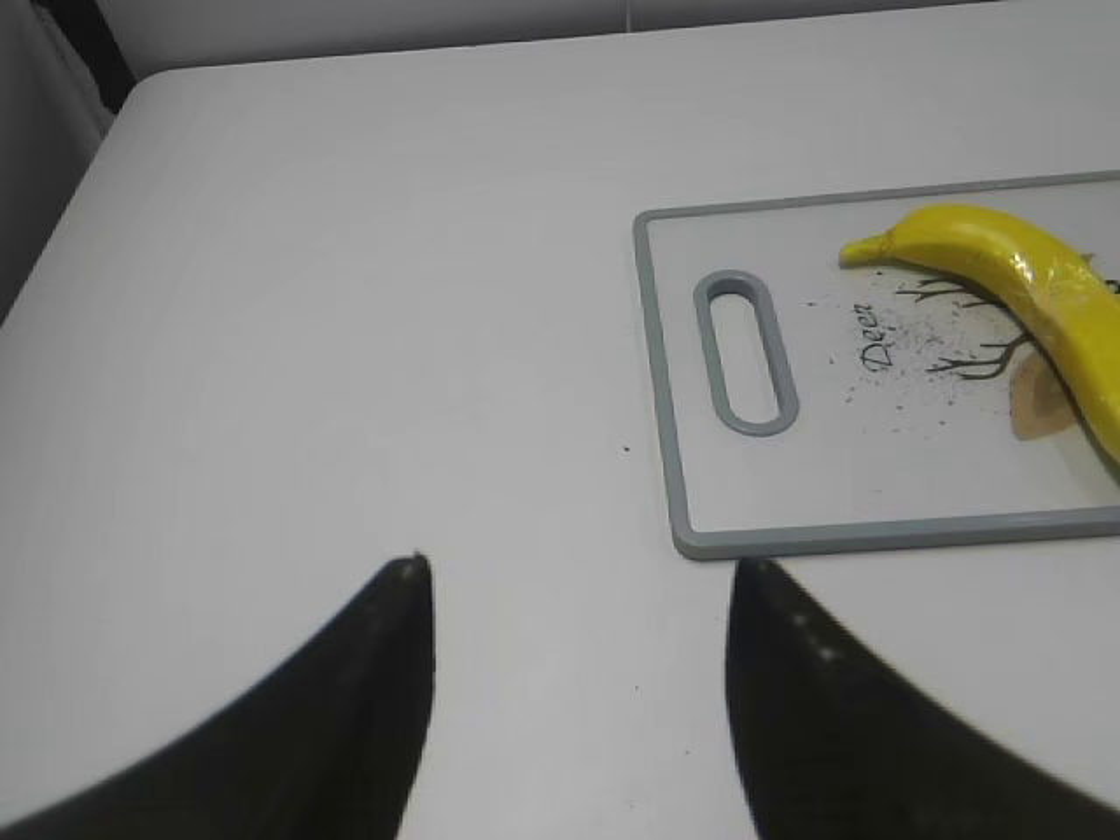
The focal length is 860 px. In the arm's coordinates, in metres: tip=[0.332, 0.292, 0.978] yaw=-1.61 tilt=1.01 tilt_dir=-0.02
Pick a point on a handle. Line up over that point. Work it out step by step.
Handle: pixel (721, 284)
Spot straight below the gripper: below the image
Offset right in the image ~ 0.074 m
Offset up in the image ~ 0.286 m
Image right, in the arm's axes = (cos(yaw), sin(yaw)) = (cos(-1.61), sin(-1.61)) = (-0.039, -0.999)
Image up, in the arm's axes = (-sin(yaw), cos(yaw)) = (0.999, -0.039)
Move = offset right * image right + offset up * image up = 0.074 * (-0.039, -0.999) + 0.286 * (0.999, -0.039) = (0.283, -0.085) m
Goal = tip + move = (0.332, 0.292) + (0.283, -0.085) = (0.615, 0.207) m
Distance to move = sqrt(0.283**2 + (-0.085)**2) = 0.295 m
Lined up already (within 0.02 m)? 0.295 >= 0.02, so no
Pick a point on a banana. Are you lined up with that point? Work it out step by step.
Banana: pixel (1047, 284)
Spot straight below the gripper: below the image
Offset right in the image ~ 0.220 m
Offset up in the image ~ 0.248 m
Image right, in the arm's axes = (cos(yaw), sin(yaw)) = (cos(-1.61), sin(-1.61)) = (-0.039, -0.999)
Image up, in the arm's axes = (-sin(yaw), cos(yaw)) = (0.999, -0.039)
Move = offset right * image right + offset up * image up = 0.220 * (-0.039, -0.999) + 0.248 * (0.999, -0.039) = (0.239, -0.229) m
Goal = tip + move = (0.332, 0.292) + (0.239, -0.229) = (0.571, 0.063) m
Distance to move = sqrt(0.239**2 + (-0.229)**2) = 0.331 m
Lined up (within 0.02 m)? 0.331 >= 0.02, so no
